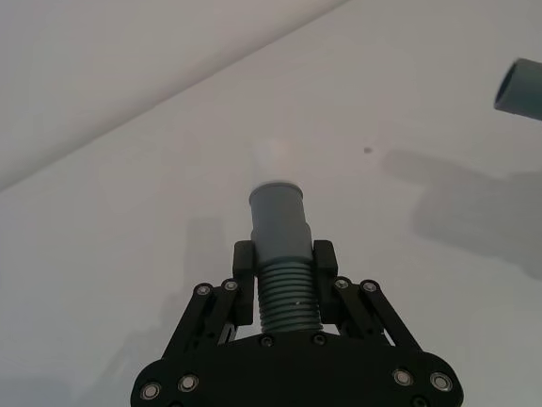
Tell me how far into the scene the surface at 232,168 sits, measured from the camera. 31.0 centimeters.
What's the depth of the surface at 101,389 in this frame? 22.1 centimeters.
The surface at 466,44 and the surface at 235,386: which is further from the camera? The surface at 466,44.
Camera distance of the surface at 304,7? 43.5 centimeters.
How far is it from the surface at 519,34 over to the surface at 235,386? 48.7 centimeters.
